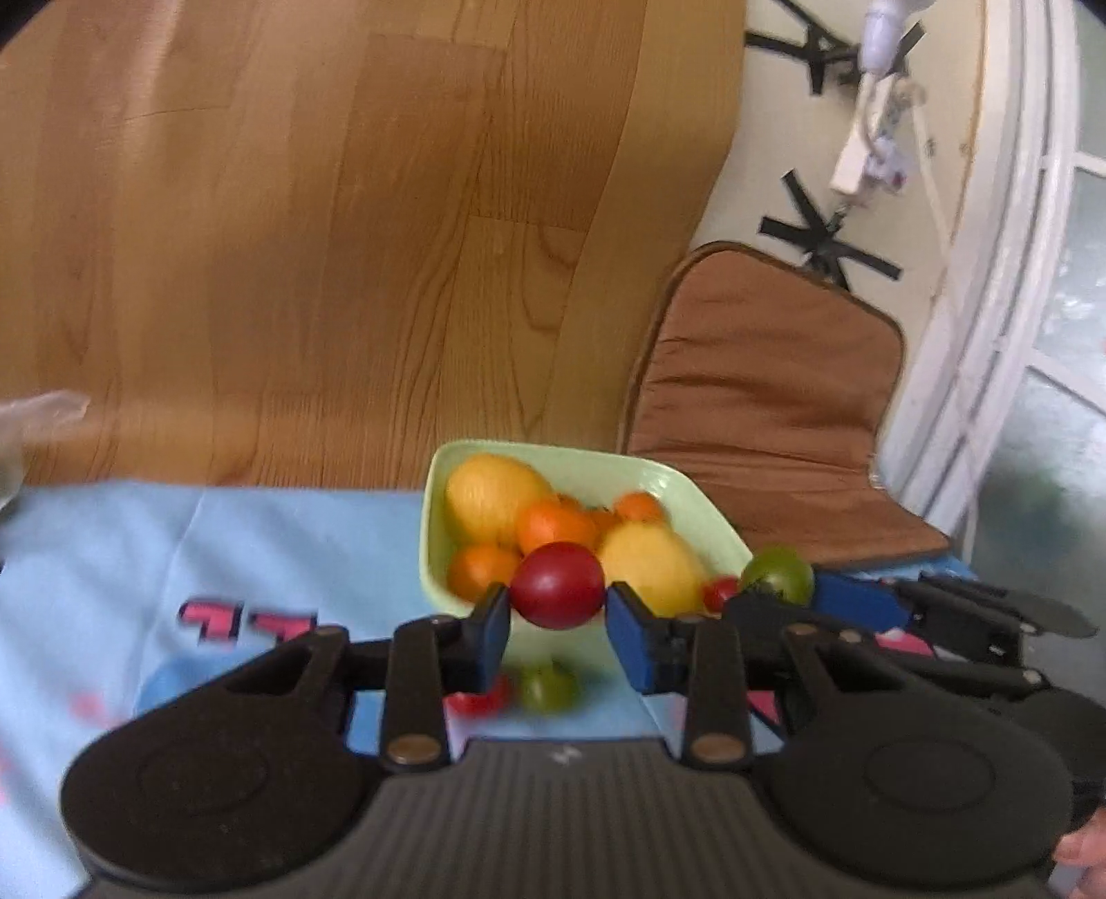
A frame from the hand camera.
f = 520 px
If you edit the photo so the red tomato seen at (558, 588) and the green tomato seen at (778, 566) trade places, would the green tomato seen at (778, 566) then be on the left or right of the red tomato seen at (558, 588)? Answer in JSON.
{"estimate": "left"}
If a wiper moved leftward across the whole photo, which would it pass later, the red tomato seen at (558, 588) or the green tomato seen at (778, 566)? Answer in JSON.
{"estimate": "the red tomato"}
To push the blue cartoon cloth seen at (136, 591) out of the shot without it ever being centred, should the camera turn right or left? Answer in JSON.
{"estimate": "right"}
